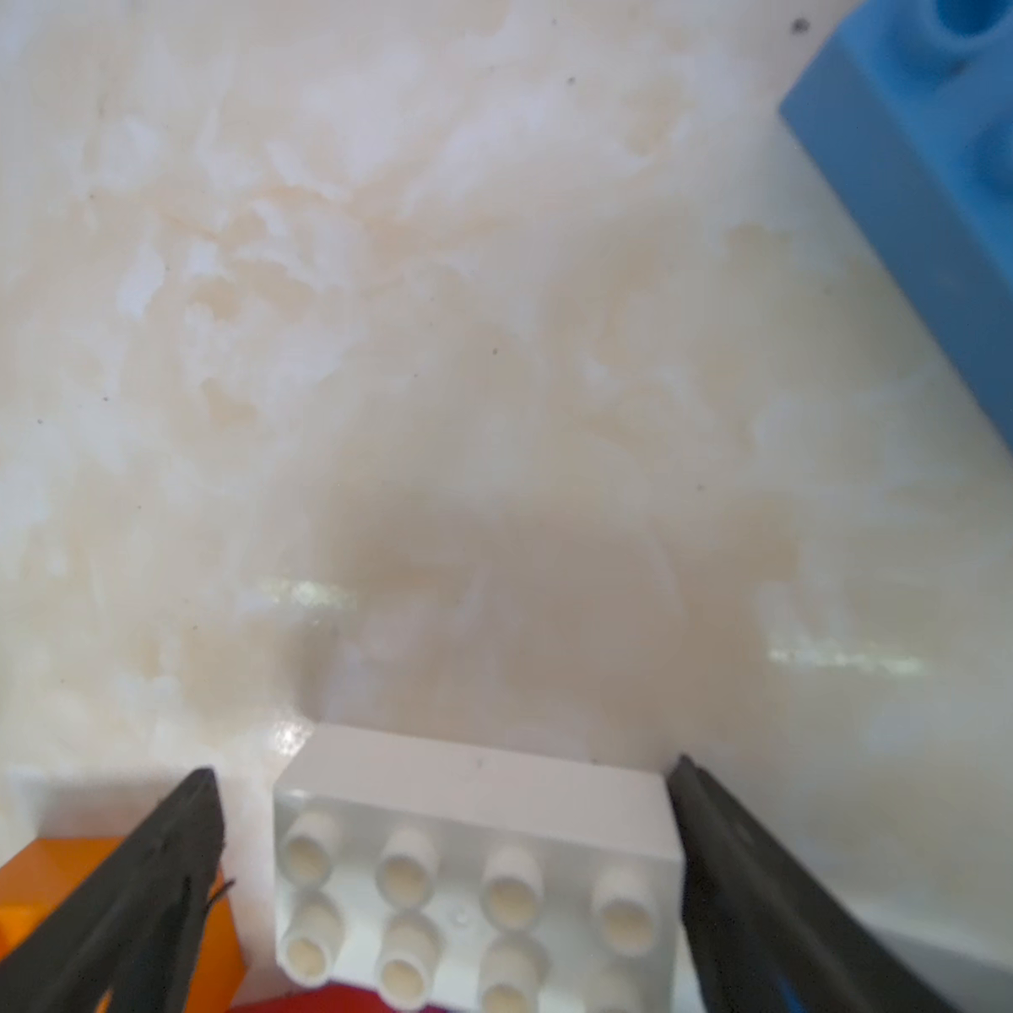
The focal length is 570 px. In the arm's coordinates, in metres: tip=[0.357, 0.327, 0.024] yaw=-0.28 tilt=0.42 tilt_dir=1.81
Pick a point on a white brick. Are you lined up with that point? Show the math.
White brick: at (471, 878)
Where the gripper would land: (451, 814)
Error right in the image ≈ 0.005 m
Error up in the image ≈ -0.004 m
Image right, in the arm's axes = (cos(yaw), sin(yaw)) = (cos(-0.28), sin(-0.28)) = (0.961, -0.276)
Image up, in the arm's axes = (-sin(yaw), cos(yaw)) = (0.276, 0.961)
Move = error right × image right + error up × image up = 0.005 × (0.961, -0.276) + (-0.004) × (0.276, 0.961) = (0.004, -0.005) m
New position = tip + move = (0.357, 0.327) + (0.004, -0.005) = (0.361, 0.322) m
Distance to move = √(0.004² + (-0.005)²) = 0.006 m
Lined up (within 0.02 m)? 0.006 < 0.02, so yes
